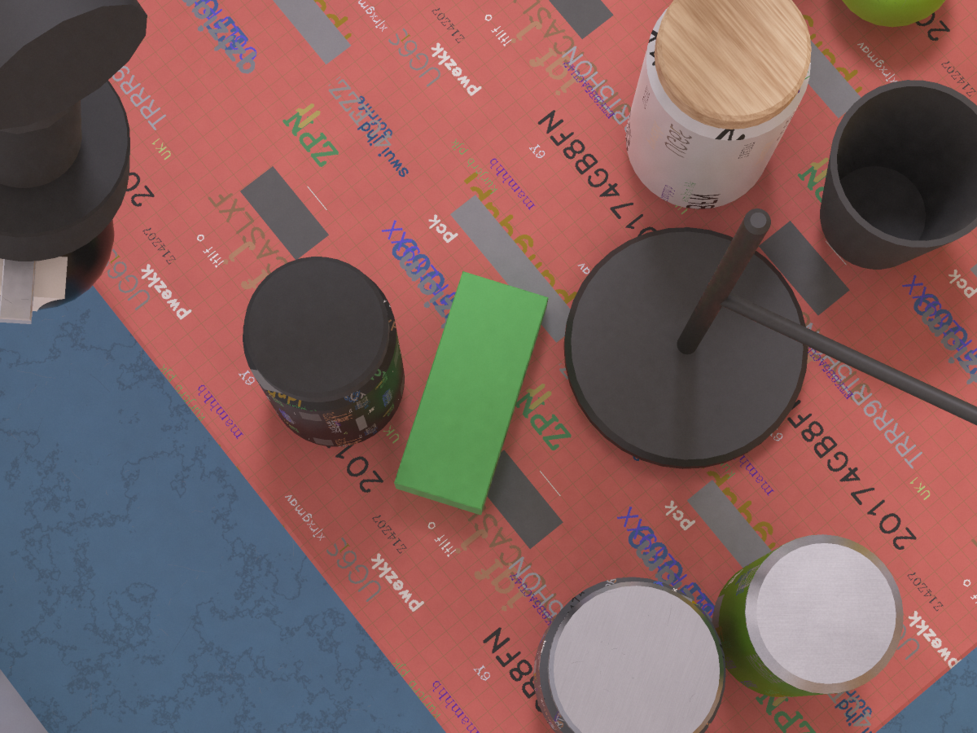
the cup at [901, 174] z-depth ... 960 mm
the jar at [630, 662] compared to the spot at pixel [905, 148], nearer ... The jar at [630, 662]
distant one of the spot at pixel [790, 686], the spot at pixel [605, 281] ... The spot at pixel [605, 281]
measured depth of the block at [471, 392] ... 918 mm
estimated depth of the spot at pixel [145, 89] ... 969 mm
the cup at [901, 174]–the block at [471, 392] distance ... 242 mm
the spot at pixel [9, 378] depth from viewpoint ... 1871 mm
